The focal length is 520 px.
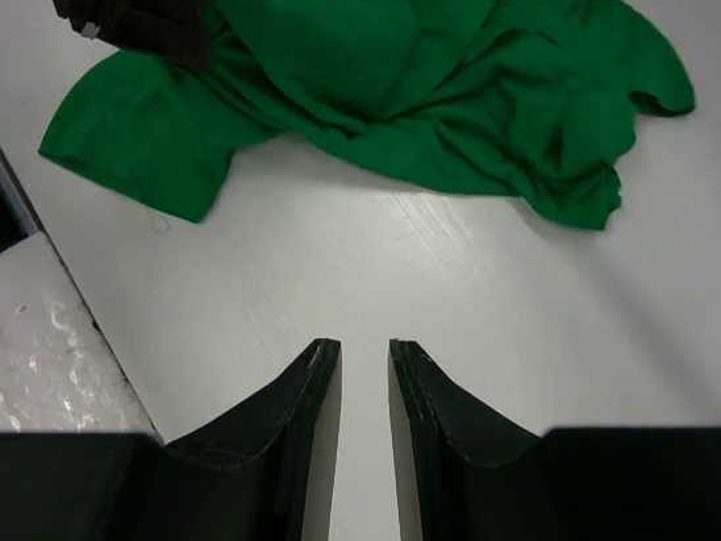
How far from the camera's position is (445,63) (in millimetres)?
456

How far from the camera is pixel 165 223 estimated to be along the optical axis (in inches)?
17.76

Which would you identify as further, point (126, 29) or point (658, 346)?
point (658, 346)

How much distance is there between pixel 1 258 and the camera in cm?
44.1

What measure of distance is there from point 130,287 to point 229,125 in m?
0.164

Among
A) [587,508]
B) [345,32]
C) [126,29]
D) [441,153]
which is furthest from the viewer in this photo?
[441,153]

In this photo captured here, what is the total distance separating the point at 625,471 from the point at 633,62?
547mm

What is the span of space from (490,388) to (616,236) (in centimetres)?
17.6

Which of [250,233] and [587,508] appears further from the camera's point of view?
[250,233]

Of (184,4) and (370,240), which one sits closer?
(184,4)

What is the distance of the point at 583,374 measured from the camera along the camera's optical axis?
1.402 ft

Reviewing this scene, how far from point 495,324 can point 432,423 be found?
0.369 meters

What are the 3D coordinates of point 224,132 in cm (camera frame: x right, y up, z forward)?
(-12.0, 12.2, 46.0)

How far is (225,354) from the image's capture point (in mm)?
428

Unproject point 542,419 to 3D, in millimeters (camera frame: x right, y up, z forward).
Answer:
(149, -122, 419)

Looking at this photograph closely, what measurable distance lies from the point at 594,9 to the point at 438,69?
0.166 meters

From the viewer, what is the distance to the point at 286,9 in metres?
0.395

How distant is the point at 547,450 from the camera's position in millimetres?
32

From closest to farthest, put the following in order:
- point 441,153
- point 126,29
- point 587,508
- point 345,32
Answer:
point 587,508 → point 126,29 → point 345,32 → point 441,153

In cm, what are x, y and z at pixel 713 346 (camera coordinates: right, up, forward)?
(30.0, -6.5, 43.3)

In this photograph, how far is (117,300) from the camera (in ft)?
1.433

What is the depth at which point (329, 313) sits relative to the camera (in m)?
0.436

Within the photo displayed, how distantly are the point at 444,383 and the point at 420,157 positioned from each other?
361mm
